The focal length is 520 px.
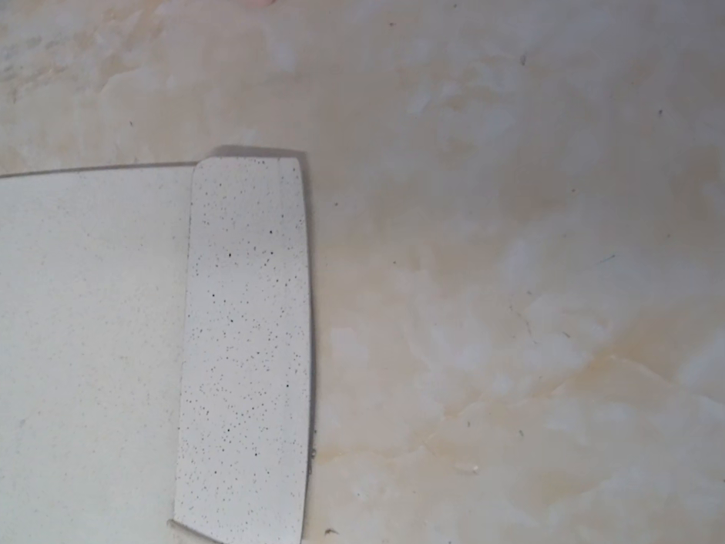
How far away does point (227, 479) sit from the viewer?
24.3 cm

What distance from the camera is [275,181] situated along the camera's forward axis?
0.254 metres

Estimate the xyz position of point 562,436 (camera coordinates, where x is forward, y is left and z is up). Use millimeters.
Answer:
(246, -83, -68)

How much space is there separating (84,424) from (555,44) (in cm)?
28.2

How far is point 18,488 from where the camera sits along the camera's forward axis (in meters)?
0.249

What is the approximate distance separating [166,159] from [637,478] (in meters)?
0.255

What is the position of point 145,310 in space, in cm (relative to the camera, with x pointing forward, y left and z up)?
(25.4, 11.4, -1.9)

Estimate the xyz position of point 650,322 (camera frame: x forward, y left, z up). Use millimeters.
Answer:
(249, -114, -21)

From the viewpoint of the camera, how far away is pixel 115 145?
0.262 metres

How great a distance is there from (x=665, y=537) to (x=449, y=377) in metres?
0.104

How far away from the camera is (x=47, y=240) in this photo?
0.848ft

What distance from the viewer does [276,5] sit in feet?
0.864

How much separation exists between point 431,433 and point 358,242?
0.293 feet

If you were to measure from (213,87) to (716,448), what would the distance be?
0.267m

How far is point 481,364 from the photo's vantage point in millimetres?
249

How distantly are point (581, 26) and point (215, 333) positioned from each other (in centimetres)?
20.3

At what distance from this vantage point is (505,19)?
0.853ft

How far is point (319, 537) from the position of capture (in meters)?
0.246
